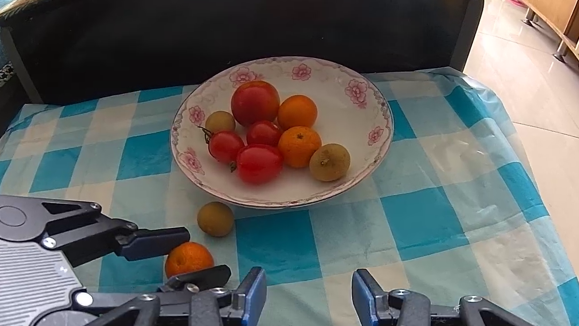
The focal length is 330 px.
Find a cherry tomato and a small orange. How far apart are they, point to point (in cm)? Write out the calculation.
Cherry tomato: at (259, 164), depth: about 23.6 cm
Small orange: at (299, 142), depth: about 24.5 cm
Offset across the image: about 3.3 cm
Depth offset = 24.5 - 23.6 = 0.9 cm
Straight-line distance = sqrt(offset across the image^2 + depth offset^2) = sqrt(3.3^2 + 0.9^2) = 3.4 cm
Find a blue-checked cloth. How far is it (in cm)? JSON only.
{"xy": [451, 218], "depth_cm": 23.7}
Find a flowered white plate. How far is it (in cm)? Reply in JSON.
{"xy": [353, 111], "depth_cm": 29.0}
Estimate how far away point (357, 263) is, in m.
0.222
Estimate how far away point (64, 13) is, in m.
0.269
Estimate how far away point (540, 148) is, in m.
0.708
